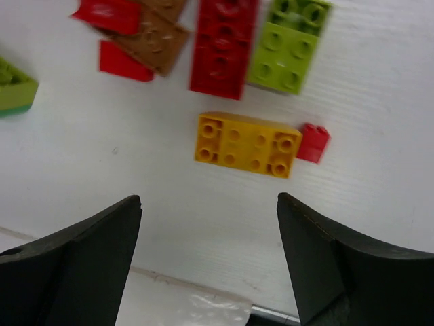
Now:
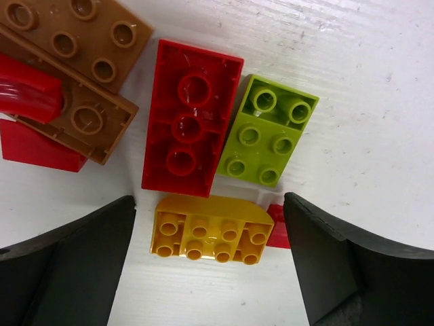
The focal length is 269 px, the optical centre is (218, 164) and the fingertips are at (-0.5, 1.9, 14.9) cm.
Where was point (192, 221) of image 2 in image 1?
[228, 126]
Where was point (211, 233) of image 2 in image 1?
[245, 140]
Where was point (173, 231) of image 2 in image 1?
[212, 134]
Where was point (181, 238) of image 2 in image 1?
[218, 143]
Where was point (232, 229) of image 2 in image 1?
[262, 135]
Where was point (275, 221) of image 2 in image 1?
[304, 135]
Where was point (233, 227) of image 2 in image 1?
[264, 134]
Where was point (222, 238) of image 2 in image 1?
[254, 144]
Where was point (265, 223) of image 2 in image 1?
[294, 133]
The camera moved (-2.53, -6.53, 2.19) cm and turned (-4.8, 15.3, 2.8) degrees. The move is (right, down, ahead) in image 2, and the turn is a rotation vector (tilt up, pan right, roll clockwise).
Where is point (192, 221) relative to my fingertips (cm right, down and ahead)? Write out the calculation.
In image 1: (228, 126)
Lens distortion: small
Corrected for the turn = (228, 126) rotated by (4.8, -15.3, -2.8) degrees = (152, 103)
Disparity in y = 103 - 221 = -118 px
Pixels from centre = 103 - 164 = -61 px
Depth = (focal length · move down - pixels from centre · move ahead) / disparity = (269 · (-6.53) - (-61) · 2.19) / (-118) = (-1756.57 - (-133.59)) / (-118) = -1622.98 / (-118) = 13.8 cm
Right of the camera = (x - centre x) · depth / focal length = (192 - 218) · 13.8 / 269 = -1.3 cm
Down from the camera = (y - centre y) · depth / focal length = (221 - 164) · 13.8 / 269 = 2.9 cm
From the fingertips = (right, down, depth) - fingertips = (-1.3, 2.9, 13.8) - (-0.5, 1.9, 14.9) = (-0.8, 1.0, -1.1) cm
If I closed now, would that point be between the fingertips? yes
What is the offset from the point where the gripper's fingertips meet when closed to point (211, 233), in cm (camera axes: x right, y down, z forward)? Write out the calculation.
In image 1: (245, 140)
Lens distortion: small
Corrected for the turn = (245, 140) rotated by (4.8, -15.3, -2.8) degrees = (171, 117)
Disparity in y = 117 - 233 = -116 px
Pixels from centre = 117 - 164 = -47 px
Depth = (focal length · move down - pixels from centre · move ahead) / disparity = (269 · (-6.53) - (-47) · 2.19) / (-116) = (-1756.57 - (-102.93)) / (-116) = -1653.64 / (-116) = 14.3 cm
Right of the camera = (x - centre x) · depth / focal length = (211 - 218) · 14.3 / 269 = -0.4 cm
Down from the camera = (y - centre y) · depth / focal length = (233 - 164) · 14.3 / 269 = 3.7 cm
From the fingertips = (right, down, depth) - fingertips = (-0.4, 3.7, 14.3) - (-0.5, 1.9, 14.9) = (0.1, 1.8, -0.6) cm
If I closed now, would that point be between the fingertips? yes
